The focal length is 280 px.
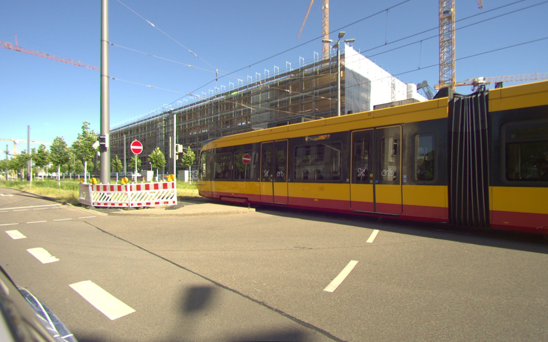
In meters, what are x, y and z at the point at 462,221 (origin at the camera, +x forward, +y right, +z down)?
(6.55, 4.43, 1.15)

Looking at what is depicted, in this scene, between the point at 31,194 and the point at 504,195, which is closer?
the point at 504,195

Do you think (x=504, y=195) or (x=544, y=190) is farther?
(x=504, y=195)

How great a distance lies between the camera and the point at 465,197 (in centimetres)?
650

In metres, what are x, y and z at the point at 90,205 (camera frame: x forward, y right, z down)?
(12.64, -7.96, 1.51)

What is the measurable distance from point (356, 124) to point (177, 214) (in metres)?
6.64

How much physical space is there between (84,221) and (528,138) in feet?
42.2

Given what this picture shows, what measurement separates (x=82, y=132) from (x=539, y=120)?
2730 cm

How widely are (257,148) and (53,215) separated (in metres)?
8.28

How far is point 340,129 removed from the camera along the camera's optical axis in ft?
29.3

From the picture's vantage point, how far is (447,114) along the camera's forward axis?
22.4 ft

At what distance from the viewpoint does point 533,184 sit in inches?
223

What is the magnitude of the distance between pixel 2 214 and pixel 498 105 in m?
17.0

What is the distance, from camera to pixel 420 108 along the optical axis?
743 cm

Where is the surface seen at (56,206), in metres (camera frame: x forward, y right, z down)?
(14.19, -10.63, 1.79)

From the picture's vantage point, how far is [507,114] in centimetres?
601

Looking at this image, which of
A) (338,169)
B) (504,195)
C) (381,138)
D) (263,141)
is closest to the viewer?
(504,195)

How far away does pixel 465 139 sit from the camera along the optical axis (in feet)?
21.6

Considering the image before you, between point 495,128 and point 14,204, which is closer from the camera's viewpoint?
point 495,128

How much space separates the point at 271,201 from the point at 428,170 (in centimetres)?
565

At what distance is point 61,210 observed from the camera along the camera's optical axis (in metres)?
12.6

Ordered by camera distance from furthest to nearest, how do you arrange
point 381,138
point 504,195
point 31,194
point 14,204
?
point 31,194, point 14,204, point 381,138, point 504,195

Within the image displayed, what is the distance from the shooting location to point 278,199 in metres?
10.8
